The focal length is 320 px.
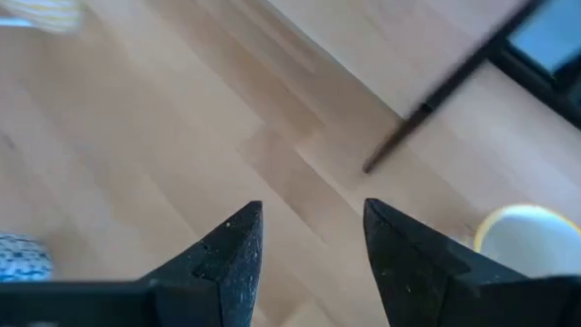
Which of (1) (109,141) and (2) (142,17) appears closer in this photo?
(1) (109,141)

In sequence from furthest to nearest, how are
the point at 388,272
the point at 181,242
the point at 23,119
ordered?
the point at 23,119 → the point at 181,242 → the point at 388,272

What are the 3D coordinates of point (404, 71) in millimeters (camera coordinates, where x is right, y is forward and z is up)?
(134, 377, 108)

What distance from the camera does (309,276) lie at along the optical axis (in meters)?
0.33

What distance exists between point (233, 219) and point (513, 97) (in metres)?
0.40

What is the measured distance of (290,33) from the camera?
0.40 m

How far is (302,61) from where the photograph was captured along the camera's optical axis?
1.267ft

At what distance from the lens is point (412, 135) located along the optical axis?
361mm

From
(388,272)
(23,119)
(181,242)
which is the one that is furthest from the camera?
(23,119)

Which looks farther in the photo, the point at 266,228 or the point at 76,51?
the point at 76,51

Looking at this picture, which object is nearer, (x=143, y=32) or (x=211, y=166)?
(x=211, y=166)

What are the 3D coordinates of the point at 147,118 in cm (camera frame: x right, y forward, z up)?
(-17.0, 37.6, 5.4)

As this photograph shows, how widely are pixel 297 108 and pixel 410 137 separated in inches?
5.17

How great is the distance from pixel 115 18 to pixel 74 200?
0.784ft

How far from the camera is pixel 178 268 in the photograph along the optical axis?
61 mm

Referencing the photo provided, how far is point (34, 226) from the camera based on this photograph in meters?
0.35

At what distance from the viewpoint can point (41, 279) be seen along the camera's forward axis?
316 mm

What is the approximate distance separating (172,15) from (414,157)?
34.8cm

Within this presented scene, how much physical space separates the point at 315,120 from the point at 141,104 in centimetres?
21.0

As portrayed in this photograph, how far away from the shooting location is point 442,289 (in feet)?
0.22

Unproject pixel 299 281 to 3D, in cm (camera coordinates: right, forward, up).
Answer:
(1.0, 32.9, -12.1)

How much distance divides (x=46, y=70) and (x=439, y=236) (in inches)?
19.29

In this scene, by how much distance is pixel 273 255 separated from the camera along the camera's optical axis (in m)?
0.34
